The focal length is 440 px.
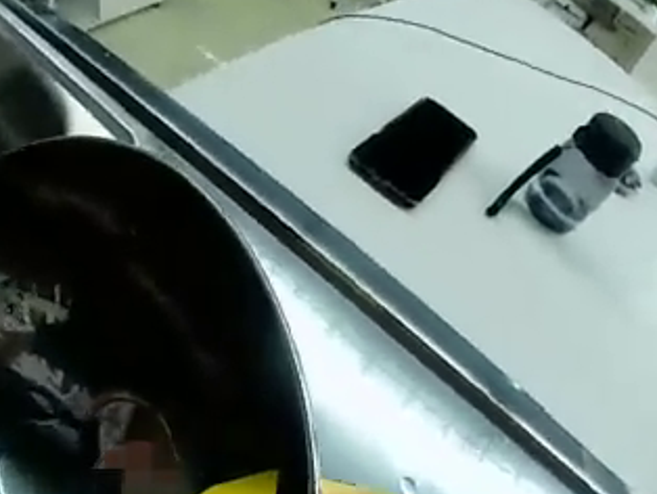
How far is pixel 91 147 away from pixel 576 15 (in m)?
4.336

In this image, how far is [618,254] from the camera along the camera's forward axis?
0.446 meters

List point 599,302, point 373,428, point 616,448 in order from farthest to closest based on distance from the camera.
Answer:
point 599,302
point 616,448
point 373,428

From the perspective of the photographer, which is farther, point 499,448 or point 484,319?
point 484,319

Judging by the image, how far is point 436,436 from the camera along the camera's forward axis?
0.728 feet

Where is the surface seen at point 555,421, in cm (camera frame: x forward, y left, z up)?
(23.6, -14.3, -10.7)

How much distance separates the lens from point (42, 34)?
1.062 feet

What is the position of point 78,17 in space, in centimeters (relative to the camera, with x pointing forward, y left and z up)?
(155.1, 109.3, 103.5)

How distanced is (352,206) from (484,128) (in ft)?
0.770

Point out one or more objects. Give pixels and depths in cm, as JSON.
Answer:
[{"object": "steel drainboard", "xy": [457, 417], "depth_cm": 23.1}, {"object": "dark phone", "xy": [413, 151], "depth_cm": 40.9}, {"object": "grey bottle", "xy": [588, 170], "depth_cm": 36.2}]

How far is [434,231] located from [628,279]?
270 millimetres

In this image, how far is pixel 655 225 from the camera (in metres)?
0.523

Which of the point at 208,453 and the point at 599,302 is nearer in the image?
the point at 208,453

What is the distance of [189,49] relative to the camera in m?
1.677

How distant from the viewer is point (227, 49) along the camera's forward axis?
5.699ft

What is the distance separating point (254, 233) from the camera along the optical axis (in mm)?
265

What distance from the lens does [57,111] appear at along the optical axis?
29.1 cm

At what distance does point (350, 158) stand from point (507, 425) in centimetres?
25.1
